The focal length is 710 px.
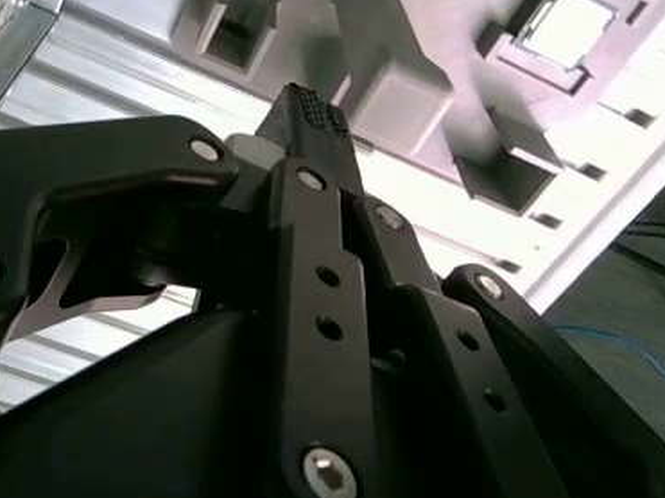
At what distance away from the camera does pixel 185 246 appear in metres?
0.11

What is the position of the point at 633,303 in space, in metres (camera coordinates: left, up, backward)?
(-0.674, -0.118, -1.702)

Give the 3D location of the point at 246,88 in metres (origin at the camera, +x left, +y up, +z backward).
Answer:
(0.047, 0.088, -0.381)

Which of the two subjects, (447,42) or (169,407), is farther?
(447,42)

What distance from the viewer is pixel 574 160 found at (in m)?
0.43

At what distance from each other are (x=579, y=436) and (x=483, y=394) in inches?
0.97

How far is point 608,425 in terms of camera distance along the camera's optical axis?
0.10m

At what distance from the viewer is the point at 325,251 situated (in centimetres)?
10.2

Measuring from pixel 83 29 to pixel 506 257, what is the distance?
292 millimetres

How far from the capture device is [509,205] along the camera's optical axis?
392 millimetres

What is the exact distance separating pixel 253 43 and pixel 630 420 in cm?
26.0

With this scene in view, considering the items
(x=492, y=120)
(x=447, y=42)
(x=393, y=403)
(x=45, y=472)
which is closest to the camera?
(x=45, y=472)

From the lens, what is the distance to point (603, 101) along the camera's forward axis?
1.321ft

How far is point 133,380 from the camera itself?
0.241ft

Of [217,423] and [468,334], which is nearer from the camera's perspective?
[217,423]

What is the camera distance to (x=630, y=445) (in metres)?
0.10

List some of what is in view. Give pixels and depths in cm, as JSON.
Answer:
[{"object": "cpu", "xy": [570, 24], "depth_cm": 35.1}]

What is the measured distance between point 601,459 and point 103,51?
0.33 metres
